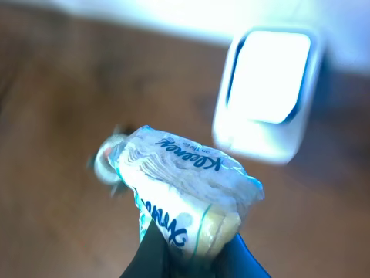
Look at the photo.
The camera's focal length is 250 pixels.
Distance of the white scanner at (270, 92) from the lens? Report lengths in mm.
249 millimeters

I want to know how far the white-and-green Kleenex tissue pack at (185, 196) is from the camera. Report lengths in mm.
74 millimeters

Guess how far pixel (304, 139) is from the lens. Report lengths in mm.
299 millimeters

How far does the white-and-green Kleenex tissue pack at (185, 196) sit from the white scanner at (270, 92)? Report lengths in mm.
204 millimeters

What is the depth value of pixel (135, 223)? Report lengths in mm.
319 millimeters

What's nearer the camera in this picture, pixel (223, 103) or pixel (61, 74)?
pixel (223, 103)

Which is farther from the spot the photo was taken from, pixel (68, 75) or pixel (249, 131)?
pixel (68, 75)

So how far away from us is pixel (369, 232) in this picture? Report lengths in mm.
253 millimeters

